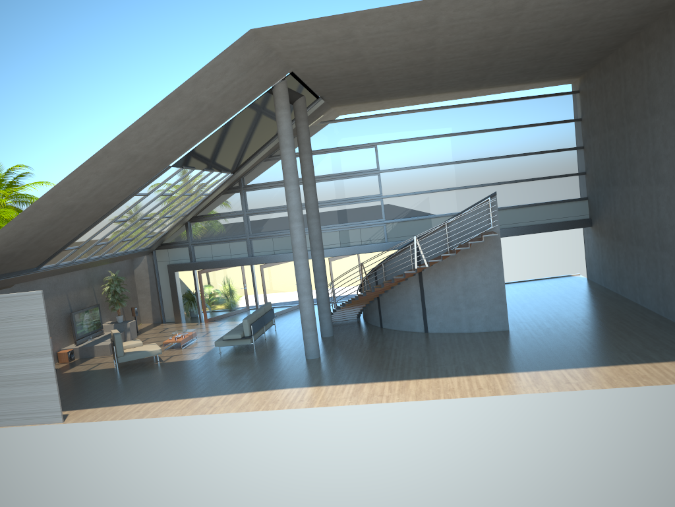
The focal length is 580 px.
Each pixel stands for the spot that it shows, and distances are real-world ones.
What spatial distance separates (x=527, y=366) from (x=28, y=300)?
33.9 feet

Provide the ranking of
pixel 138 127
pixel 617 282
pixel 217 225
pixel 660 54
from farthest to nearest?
pixel 217 225
pixel 617 282
pixel 660 54
pixel 138 127

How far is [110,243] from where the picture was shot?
58.9 feet

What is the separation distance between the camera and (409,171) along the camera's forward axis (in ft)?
67.0

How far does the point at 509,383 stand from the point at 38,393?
951cm

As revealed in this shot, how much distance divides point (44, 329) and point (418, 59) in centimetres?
1054

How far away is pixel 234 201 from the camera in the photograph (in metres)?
21.4

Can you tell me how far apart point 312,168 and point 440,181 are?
5.69 metres

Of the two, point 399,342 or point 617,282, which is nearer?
point 399,342

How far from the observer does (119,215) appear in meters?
15.9

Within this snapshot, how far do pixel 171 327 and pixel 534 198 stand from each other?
1396 cm

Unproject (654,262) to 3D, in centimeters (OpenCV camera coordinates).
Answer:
(819, 23, 1509)

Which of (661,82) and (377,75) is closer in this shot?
(661,82)

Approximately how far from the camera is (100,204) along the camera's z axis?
46.5 feet

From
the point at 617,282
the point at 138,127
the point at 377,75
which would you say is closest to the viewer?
the point at 138,127

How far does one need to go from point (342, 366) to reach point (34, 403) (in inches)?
261

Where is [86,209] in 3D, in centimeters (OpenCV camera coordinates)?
(-596, -104, 1390)

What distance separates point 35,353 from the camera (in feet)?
39.2

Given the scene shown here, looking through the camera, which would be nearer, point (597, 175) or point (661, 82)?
point (661, 82)

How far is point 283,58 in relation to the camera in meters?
12.9

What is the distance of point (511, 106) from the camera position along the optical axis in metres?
20.3

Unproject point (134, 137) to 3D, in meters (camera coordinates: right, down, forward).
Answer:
(-4.09, -2.34, 11.80)

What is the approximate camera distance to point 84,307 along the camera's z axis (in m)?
19.6
